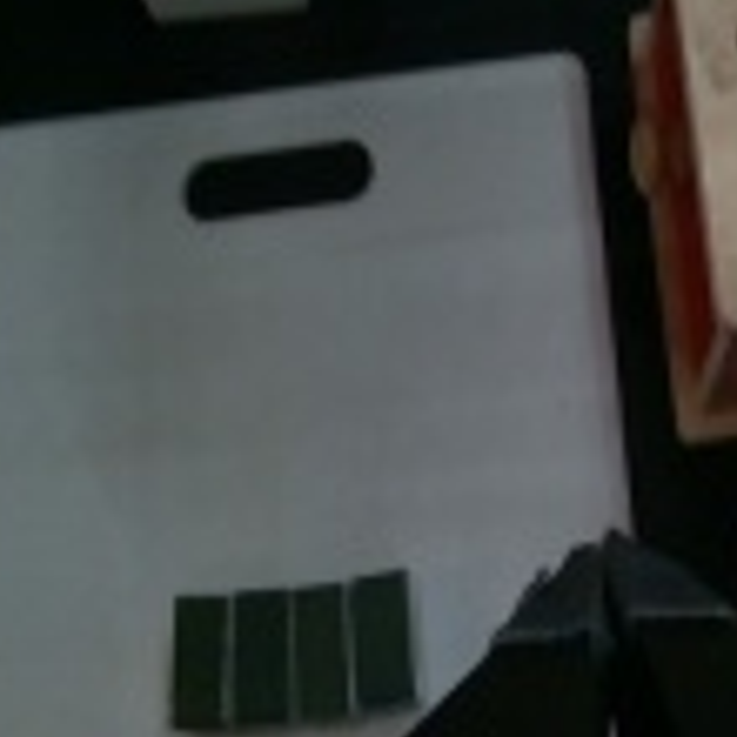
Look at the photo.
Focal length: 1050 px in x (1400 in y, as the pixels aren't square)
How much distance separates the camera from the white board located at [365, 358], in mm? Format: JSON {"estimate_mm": 460}
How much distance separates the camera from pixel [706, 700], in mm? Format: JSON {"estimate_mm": 92}
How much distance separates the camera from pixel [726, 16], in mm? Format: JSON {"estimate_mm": 359}
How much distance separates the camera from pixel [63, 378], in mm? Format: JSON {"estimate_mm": 478}
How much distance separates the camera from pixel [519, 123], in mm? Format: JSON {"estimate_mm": 478}
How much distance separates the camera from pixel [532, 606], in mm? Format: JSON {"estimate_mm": 117}
